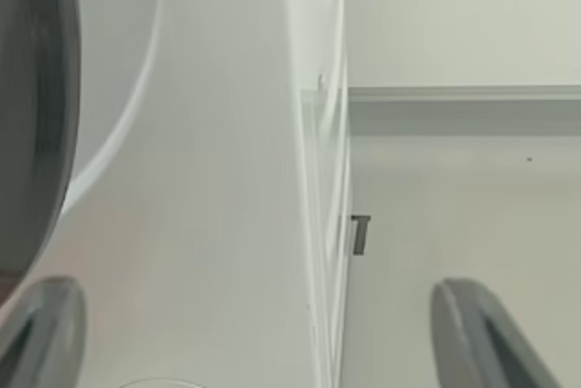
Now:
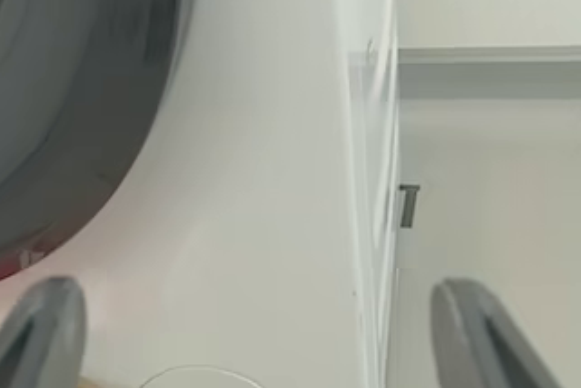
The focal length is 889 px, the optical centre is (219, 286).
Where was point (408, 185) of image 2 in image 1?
[359, 216]
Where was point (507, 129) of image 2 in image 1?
[452, 164]
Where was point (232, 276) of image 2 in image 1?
[193, 290]
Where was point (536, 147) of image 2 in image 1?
[479, 180]
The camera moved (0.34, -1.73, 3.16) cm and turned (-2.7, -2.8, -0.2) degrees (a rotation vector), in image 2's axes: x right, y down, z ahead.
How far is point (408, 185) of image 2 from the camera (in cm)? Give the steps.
In image 1: (359, 216)
Lens distortion: small
Corrected for the turn = (359, 216) rotated by (2.7, 2.8, 0.2) degrees = (405, 173)
Shift in y = 173 - 185 = -12 px
Pixels from centre = 173 - 286 = -113 px
Depth = (focal length * move down - pixels from centre * move ahead) / shift = (889 * (-1.73) - (-113) * 3.16) / (-12) = (-1537.97 - (-357.08)) / (-12) = -1180.89 / (-12) = 98.4 cm
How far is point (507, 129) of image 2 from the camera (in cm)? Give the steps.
In image 1: (452, 164)
Lens distortion: small
Corrected for the turn = (452, 164) rotated by (2.7, 2.8, 0.2) degrees = (502, 120)
Shift in y = 120 - 129 = -9 px, too small to triangulate
Depth ≈ 103.8 cm
